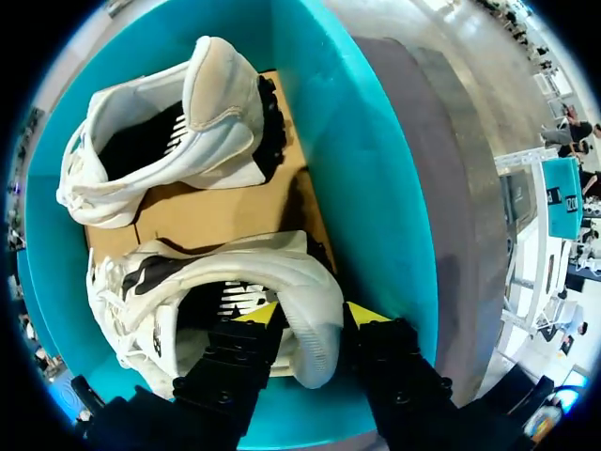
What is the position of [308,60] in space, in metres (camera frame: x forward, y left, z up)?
(0.071, 0.003, 0.084)

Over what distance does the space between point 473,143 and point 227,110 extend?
32.2cm

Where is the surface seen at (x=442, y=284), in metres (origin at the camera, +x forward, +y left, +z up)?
(0.209, -0.167, -0.069)

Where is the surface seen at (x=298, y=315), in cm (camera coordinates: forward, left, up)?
(8.5, 0.7, -3.9)

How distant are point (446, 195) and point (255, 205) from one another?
0.721 ft

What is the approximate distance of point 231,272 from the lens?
88 mm

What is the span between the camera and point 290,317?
0.086 metres

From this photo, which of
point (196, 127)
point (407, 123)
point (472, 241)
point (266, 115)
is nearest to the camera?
point (196, 127)

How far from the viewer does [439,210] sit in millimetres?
202

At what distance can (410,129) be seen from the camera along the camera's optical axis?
19.2 centimetres

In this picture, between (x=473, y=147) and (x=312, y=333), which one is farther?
(x=473, y=147)

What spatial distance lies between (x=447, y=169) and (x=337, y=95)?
8.41 inches

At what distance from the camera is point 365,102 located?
0.049m

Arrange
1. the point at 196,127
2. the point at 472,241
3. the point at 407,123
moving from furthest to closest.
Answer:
the point at 472,241, the point at 407,123, the point at 196,127

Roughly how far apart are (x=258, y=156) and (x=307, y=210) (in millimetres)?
66

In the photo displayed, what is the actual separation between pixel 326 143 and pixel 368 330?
0.097 meters

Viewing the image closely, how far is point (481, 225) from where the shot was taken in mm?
212

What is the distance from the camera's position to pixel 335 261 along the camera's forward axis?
19.3 centimetres

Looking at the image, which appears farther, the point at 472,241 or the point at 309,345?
the point at 472,241

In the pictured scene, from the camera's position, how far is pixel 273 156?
0.523 feet

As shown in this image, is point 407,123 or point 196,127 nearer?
point 196,127

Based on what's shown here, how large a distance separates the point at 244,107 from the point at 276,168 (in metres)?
0.090

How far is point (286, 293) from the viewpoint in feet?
0.293
